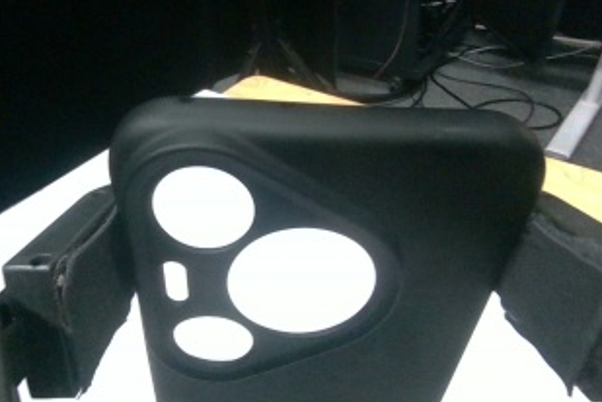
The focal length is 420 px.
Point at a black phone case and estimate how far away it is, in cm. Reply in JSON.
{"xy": [415, 180], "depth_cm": 7.3}
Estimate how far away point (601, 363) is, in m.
0.065
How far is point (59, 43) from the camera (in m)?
0.982
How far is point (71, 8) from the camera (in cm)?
98.2
